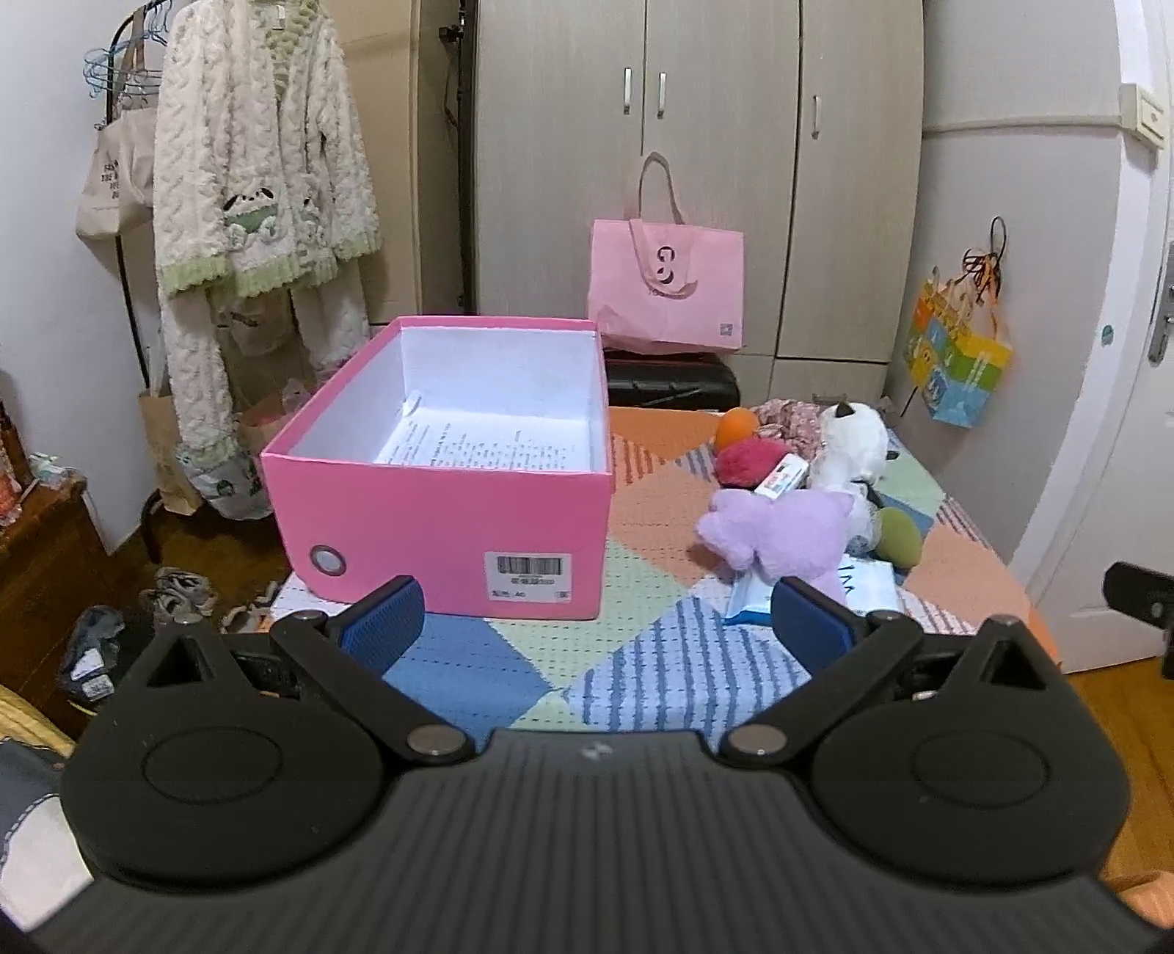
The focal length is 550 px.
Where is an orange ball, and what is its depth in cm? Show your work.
Position in the image: (737, 427)
Opposite edges: (714, 437), (755, 416)
Size in pixels = sqrt((755 - 714)**2 + (437 - 416)**2) = 46 px
Physical size ~ 4.4 cm
Distance = focal length * physical size / size in pixels = 550 * 4.4 / 46 = 52.6 cm
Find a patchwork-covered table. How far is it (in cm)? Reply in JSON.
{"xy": [647, 659], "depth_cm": 30.2}
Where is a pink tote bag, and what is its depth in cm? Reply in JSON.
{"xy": [665, 288], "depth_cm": 103.7}
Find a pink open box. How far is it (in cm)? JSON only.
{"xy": [455, 513], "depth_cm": 28.1}
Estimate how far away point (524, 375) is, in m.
0.536
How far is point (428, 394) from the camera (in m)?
0.546
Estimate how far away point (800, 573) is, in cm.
31.8
